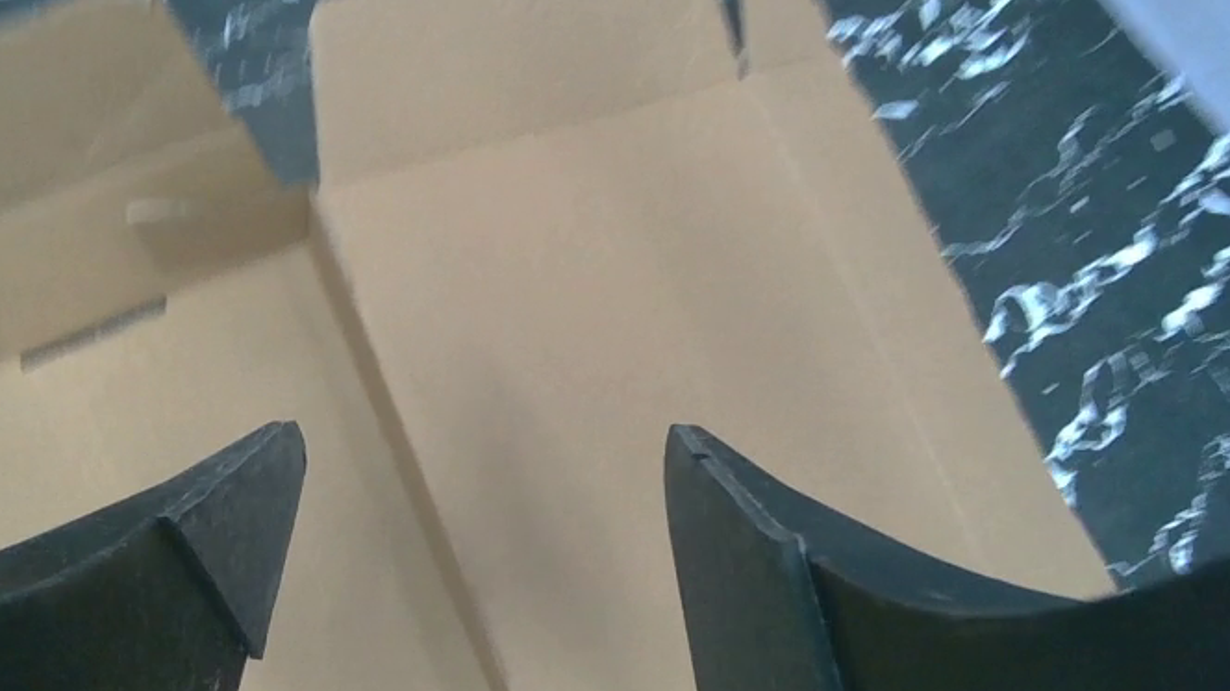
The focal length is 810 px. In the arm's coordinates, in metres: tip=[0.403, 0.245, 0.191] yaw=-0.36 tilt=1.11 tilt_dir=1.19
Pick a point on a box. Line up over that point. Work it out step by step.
Box: pixel (602, 252)
Where the gripper would land: (476, 480)
Gap right in the picture ≈ 0.043 m
Gap up in the picture ≈ 0.080 m
Picture right, in the arm's axes = (cos(yaw), sin(yaw)) = (cos(-0.36), sin(-0.36)) = (0.936, -0.352)
Picture up, in the arm's axes = (-sin(yaw), cos(yaw)) = (0.352, 0.936)
Move = gap right * picture right + gap up * picture up = 0.043 * (0.936, -0.352) + 0.080 * (0.352, 0.936) = (0.068, 0.060) m
New position = tip + move = (0.403, 0.245) + (0.068, 0.060) = (0.471, 0.305) m
Length of the move = sqrt(0.068^2 + 0.060^2) = 0.091 m
Lined up already (within 0.02 m)? 0.091 >= 0.02, so no
